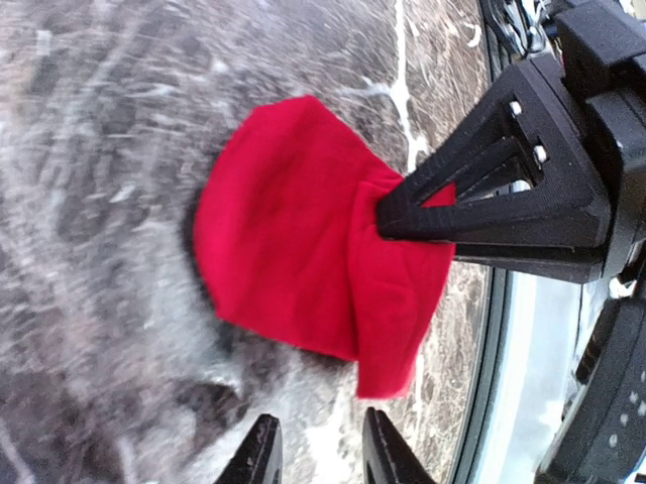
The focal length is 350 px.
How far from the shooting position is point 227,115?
9.9 cm

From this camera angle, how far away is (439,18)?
195mm

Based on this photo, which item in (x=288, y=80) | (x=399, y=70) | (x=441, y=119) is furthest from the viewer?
(x=441, y=119)

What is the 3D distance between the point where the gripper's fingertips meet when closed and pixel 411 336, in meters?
0.04

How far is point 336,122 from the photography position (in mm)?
119

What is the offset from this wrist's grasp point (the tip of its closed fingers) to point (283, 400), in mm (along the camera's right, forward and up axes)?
(-13, 19, -2)

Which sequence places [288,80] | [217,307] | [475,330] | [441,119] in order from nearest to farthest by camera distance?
[217,307] → [288,80] → [441,119] → [475,330]

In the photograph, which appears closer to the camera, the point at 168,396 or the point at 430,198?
the point at 168,396

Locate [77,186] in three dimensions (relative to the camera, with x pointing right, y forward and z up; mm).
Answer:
(-59, 72, 14)

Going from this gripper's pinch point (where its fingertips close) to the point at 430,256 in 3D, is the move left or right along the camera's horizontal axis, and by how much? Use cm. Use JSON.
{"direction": "right", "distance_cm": 3.6}

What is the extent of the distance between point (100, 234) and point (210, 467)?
0.255 ft

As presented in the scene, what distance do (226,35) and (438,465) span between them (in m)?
0.25

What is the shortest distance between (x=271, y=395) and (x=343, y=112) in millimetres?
108

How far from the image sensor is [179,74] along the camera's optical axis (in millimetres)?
88

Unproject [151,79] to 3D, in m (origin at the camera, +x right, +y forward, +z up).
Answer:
(-0.046, 0.083, 0.046)

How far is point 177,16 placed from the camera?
86 mm

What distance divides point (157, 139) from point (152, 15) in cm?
4.1

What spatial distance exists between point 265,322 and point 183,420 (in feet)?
0.13

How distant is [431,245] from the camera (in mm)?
110

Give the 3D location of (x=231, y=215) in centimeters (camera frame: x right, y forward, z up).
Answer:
(-2.3, 9.3, 0.8)

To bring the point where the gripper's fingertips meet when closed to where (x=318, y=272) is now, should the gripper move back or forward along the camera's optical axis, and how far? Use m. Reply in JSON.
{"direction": "forward", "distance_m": 0.022}

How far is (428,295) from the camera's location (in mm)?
106

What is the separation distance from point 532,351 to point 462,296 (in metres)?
0.19

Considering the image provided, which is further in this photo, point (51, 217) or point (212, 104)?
point (212, 104)

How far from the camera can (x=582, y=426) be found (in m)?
0.05

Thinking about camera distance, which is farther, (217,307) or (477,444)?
(477,444)

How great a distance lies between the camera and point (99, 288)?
0.247ft
